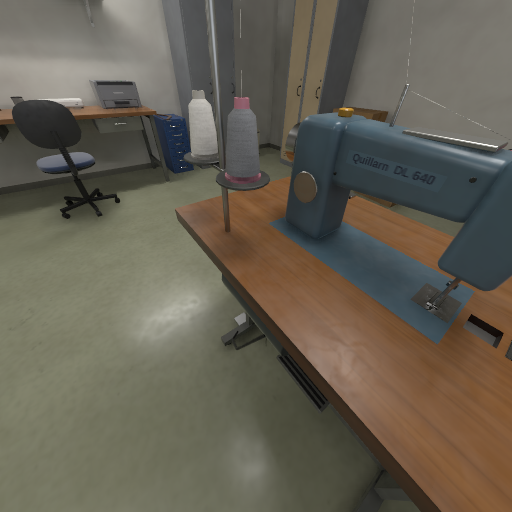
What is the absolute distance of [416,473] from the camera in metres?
0.214

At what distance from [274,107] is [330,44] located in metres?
1.543

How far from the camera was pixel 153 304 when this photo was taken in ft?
4.072

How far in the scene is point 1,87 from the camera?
1.884 m

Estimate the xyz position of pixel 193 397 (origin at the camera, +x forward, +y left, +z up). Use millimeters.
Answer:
(893, 270, -612)

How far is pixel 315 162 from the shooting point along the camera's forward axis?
16.20 inches

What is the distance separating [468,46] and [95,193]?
141.08 inches

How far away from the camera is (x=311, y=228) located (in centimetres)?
48.9

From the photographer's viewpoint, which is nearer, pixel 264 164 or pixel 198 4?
pixel 198 4

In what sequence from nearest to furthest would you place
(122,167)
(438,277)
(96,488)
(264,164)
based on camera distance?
(438,277) < (96,488) < (122,167) < (264,164)

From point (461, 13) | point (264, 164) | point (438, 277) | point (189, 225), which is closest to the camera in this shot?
point (438, 277)

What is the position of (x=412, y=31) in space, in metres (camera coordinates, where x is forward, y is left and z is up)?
(1.899, -1.440, 2.065)

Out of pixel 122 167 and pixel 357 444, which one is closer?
pixel 357 444

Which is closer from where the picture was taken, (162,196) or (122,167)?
(162,196)

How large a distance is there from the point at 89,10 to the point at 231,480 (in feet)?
11.727

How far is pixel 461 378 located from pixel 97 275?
1.762 meters

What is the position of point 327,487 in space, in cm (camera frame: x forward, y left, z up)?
(70.8, -24.5, -79.4)

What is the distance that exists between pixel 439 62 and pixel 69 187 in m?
3.968

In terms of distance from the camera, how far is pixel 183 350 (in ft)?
3.418

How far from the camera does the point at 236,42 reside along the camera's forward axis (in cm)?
275.0

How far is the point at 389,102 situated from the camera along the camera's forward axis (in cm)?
223.0

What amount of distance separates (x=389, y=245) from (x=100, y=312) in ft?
4.747

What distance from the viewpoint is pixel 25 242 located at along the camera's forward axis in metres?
1.645
